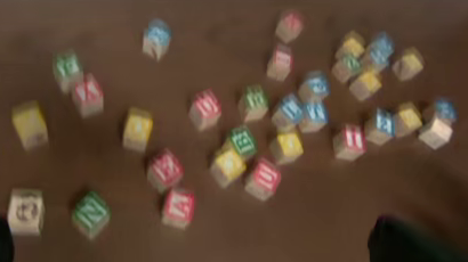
If this photo were mirrored left-to-right, would the butterfly cube located at (26, 209) then appear to the right of the red-bordered cube located at (178, 211)?
Answer: yes
Turned upside down, would this picture show the yellow-topped cube located at (137, 128) on the gripper's right?
Answer: yes
Measured horizontally, which is nearer the left border of the photo: the red-bordered cube located at (178, 211) or the butterfly cube located at (26, 209)?
Answer: the butterfly cube
Rotate the picture 90 degrees clockwise: which edge, bottom or top, is the yellow-topped cube located at (137, 128) now closer to?
Answer: top
